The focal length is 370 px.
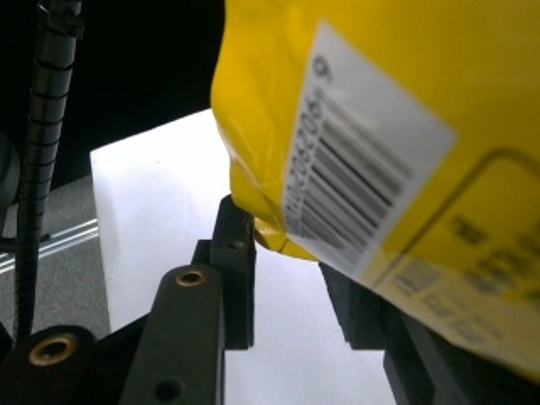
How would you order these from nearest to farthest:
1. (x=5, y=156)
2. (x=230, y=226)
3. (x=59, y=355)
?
1. (x=59, y=355)
2. (x=230, y=226)
3. (x=5, y=156)

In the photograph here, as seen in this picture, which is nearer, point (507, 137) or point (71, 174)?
point (507, 137)

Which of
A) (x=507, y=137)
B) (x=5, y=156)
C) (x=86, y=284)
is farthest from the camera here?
(x=86, y=284)

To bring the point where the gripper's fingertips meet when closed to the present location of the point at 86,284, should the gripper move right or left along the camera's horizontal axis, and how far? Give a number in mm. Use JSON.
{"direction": "left", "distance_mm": 533}

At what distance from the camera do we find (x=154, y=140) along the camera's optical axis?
1.133 ft

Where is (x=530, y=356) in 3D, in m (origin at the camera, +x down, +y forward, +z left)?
(0.021, 0.052, -0.036)

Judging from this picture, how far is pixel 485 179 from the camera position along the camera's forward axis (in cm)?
4.1

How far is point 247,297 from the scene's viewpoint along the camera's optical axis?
0.272ft

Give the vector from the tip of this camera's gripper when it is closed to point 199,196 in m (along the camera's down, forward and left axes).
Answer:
(-0.011, 0.178, 0.061)

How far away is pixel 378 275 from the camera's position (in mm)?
64

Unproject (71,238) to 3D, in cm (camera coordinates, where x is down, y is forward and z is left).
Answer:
(11.7, 116.1, 64.0)

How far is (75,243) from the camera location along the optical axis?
1144 mm

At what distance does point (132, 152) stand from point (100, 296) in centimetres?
81.2

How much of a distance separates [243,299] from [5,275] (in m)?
1.28

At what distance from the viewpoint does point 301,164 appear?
0.06 metres

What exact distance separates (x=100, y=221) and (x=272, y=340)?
0.17m

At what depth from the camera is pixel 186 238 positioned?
0.27 meters

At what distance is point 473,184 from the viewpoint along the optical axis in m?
0.04

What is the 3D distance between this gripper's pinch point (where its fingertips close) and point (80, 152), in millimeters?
1126

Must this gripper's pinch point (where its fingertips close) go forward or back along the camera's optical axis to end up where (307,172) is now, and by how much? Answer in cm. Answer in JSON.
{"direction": "back", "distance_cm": 5.0}

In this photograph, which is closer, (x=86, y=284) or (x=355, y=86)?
(x=355, y=86)

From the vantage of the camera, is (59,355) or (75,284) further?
(75,284)

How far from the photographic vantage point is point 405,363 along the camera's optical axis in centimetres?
7.4

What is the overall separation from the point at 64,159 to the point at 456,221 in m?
1.24

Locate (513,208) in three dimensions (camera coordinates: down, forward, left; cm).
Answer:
(0.1, 4.1, -2.7)

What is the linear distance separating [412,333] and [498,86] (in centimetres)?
4.8

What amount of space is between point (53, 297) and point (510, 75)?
1.21 meters
